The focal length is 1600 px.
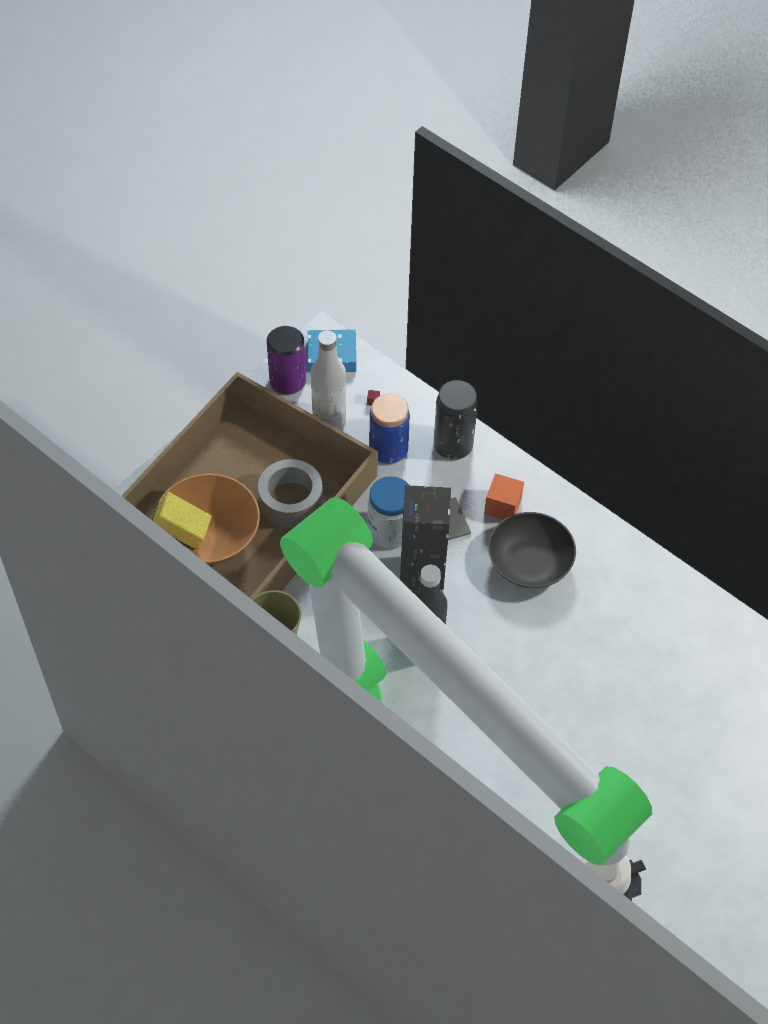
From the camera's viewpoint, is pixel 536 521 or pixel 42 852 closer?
pixel 536 521

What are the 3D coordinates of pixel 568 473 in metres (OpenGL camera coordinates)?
(0.380, 0.079, -3.307)

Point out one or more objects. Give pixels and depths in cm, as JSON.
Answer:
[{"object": "jar", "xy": [455, 420], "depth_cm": 271.0}, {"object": "bowl", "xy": [532, 549], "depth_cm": 271.1}]

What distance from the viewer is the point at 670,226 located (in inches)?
155.61

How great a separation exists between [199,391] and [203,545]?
1.016m

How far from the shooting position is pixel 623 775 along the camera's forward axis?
2.047 meters

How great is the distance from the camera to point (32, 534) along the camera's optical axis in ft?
7.924

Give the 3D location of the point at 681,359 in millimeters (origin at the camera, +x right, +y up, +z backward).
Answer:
(520, 267, -2805)

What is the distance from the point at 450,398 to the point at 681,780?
73.3 centimetres

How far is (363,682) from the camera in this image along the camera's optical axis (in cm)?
243.0

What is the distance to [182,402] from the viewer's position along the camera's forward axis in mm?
3639

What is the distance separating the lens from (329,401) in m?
2.762

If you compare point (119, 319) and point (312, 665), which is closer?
point (312, 665)

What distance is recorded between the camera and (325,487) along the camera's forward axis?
9.105ft

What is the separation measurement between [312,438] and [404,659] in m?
0.456

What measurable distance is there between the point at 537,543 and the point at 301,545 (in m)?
0.693

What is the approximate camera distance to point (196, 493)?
8.968ft

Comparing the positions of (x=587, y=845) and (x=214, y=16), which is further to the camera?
(x=214, y=16)
